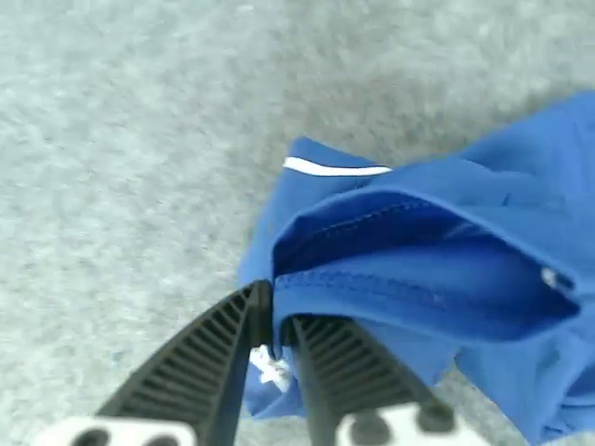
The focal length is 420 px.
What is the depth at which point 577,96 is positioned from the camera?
0.639 feet

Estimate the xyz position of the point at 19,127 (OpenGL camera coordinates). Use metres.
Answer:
(-0.152, 0.053, -0.231)

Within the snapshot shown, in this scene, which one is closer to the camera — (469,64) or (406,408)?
(406,408)

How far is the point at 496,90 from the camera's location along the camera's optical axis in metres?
0.204

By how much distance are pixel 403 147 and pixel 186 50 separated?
124mm

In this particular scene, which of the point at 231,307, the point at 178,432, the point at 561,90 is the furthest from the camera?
the point at 561,90

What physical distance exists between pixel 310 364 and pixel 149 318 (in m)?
0.148

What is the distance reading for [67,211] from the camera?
0.745 ft

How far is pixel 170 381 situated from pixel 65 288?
16.8 cm

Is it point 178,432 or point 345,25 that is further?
point 345,25

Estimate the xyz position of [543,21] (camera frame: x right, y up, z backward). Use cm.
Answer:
(11.9, 9.7, -20.2)

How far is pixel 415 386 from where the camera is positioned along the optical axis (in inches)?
3.34

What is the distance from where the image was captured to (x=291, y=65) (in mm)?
216

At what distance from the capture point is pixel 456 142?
20.6cm

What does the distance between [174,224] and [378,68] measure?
0.432 ft

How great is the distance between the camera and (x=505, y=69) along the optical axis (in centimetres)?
20.3

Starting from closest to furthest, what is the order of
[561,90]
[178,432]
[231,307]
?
[178,432] → [231,307] → [561,90]

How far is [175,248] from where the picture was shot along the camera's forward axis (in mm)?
220

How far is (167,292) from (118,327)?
32 mm

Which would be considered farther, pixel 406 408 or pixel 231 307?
pixel 231 307

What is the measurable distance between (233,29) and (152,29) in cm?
4.5

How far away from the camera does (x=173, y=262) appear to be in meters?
0.220

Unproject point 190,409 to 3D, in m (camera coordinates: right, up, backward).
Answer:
(-0.021, -0.036, -0.082)
